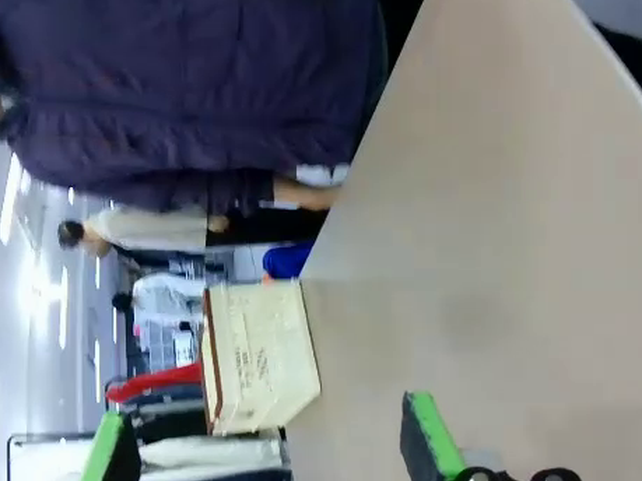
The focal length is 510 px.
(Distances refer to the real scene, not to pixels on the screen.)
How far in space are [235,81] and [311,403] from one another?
68.1 cm

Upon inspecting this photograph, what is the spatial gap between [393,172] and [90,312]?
5.931 m

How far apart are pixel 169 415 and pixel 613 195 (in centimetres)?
221.3

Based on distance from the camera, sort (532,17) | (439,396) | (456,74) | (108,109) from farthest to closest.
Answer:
(108,109)
(439,396)
(456,74)
(532,17)

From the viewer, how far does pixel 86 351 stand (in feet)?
18.454

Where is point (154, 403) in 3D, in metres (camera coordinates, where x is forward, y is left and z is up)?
(2.227, 0.788, -0.780)

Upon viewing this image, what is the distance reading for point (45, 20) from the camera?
578 millimetres

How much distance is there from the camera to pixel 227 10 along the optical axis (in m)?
0.632

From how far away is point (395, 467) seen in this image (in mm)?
659

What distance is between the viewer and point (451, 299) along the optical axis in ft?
1.733

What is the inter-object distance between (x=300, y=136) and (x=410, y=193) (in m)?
0.241

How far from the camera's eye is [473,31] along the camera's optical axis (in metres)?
0.452

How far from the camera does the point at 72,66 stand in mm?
622

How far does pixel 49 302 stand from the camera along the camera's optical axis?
216.45 inches

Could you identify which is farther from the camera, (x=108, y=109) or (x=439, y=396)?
(x=108, y=109)

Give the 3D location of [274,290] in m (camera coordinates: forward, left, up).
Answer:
(1.055, 0.097, -0.105)

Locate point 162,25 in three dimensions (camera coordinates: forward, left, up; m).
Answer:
(0.621, 0.210, 0.295)

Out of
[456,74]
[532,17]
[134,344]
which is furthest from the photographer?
[134,344]

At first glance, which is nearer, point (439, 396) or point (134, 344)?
point (439, 396)

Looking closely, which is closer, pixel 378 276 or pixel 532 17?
pixel 532 17

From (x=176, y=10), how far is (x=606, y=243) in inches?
23.04

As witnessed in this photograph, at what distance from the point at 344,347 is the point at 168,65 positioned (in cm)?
53.3

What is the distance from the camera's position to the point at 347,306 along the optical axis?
826 mm
